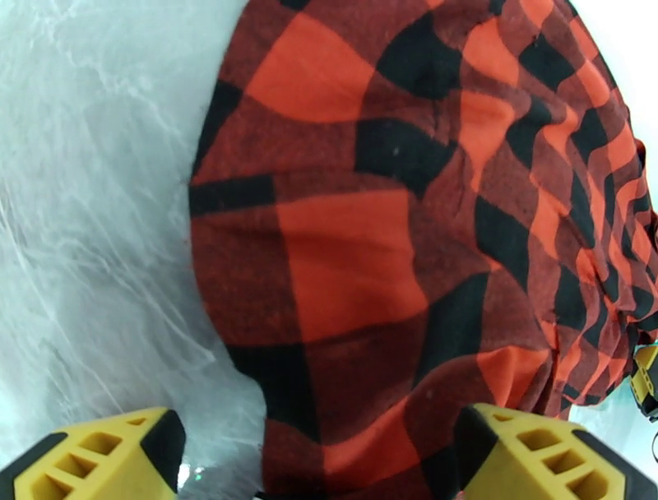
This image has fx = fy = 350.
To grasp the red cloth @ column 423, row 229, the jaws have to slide right.
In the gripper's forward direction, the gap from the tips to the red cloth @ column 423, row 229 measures 2 in.
